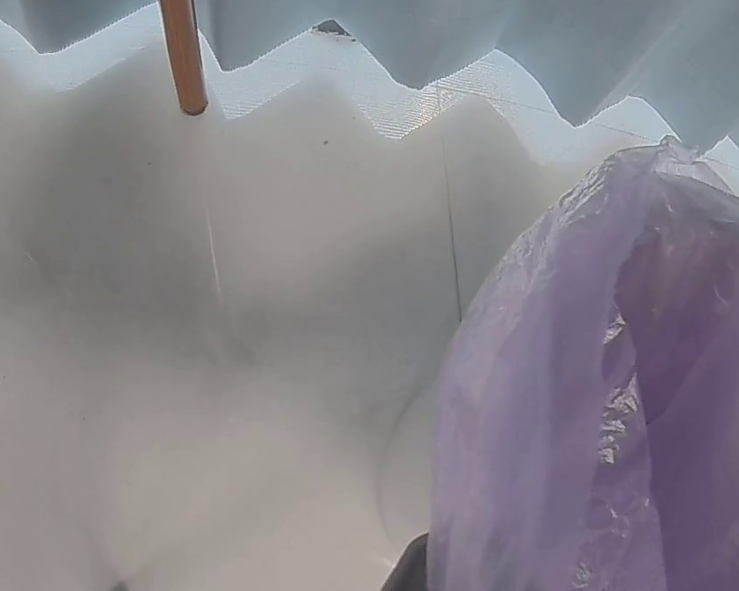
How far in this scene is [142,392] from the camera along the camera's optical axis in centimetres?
32.6

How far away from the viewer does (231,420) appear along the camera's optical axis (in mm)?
330

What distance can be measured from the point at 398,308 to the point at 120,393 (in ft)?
0.752

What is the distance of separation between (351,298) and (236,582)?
9.19 inches

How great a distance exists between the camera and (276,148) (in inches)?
16.94

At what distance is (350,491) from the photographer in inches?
12.76

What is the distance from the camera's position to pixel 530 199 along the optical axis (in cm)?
46.6

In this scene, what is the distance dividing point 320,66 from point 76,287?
13.17 inches

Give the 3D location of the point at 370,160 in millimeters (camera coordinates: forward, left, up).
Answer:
(444, 1, 133)

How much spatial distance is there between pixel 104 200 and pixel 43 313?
0.358 feet

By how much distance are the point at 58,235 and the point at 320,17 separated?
0.327 meters

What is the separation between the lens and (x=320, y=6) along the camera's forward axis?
1.392 ft

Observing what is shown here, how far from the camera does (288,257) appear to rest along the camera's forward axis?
38.9 centimetres

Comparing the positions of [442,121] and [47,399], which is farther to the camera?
[442,121]

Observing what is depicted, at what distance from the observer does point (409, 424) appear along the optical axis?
0.353 metres

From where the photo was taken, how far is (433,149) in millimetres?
466

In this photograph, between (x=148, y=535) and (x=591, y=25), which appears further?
(x=591, y=25)

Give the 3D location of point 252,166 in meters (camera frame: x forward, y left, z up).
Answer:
(0.417, 0.110, 0.118)

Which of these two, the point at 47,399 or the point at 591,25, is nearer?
the point at 47,399

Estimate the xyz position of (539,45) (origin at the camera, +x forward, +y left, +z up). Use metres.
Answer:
(0.457, -0.185, 0.286)

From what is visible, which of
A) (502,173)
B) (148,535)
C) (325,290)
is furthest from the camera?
(502,173)

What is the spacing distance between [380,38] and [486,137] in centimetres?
16.0

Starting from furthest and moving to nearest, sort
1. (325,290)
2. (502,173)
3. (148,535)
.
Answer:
(502,173) → (325,290) → (148,535)
